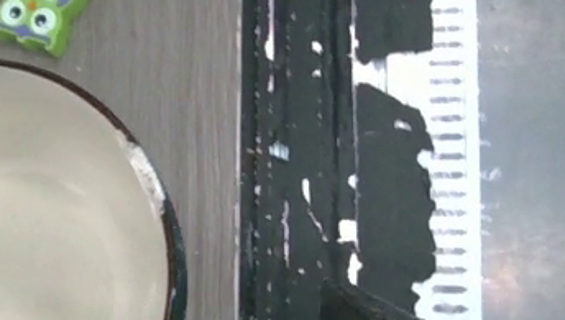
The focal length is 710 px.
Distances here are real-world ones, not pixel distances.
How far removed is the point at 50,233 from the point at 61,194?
0.012m

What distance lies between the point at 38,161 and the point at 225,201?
9.95 inches

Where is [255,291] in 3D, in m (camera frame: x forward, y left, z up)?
(0.435, 0.017, -0.080)

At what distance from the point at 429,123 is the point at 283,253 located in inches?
4.49

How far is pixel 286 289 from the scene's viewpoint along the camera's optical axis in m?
0.434

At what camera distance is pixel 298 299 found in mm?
433

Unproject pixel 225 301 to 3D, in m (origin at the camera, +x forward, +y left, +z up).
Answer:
(0.435, 0.035, -0.087)

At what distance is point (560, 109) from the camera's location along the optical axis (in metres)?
0.444

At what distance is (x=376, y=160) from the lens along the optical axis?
0.442 meters

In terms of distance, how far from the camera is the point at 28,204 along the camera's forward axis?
0.200 m

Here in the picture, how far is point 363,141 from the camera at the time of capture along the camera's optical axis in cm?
44.4

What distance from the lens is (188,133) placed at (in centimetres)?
45.3

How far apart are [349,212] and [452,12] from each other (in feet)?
0.437

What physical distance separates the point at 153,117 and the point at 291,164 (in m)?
0.093

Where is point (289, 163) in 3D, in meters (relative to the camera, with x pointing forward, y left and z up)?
(0.446, -0.003, -0.002)

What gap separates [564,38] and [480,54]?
0.147 feet

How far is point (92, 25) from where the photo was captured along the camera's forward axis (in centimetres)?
46.7

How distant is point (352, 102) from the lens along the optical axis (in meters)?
0.451
